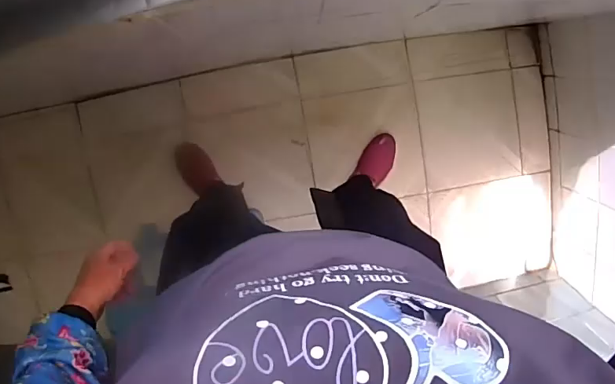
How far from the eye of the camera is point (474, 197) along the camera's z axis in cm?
124.8

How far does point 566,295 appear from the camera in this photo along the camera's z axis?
3.667 ft

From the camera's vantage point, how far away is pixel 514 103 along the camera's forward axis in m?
1.182

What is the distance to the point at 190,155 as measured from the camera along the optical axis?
1175mm

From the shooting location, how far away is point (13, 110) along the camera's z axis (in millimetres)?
1127

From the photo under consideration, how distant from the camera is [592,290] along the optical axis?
3.488 feet

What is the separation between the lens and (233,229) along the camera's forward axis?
1.093m

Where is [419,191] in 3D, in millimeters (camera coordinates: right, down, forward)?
(292, -1, 1237)

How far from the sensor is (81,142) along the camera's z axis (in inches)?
46.48

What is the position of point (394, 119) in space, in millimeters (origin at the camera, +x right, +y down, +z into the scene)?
(219, -178, 1193)

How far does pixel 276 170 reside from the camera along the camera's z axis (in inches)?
48.74
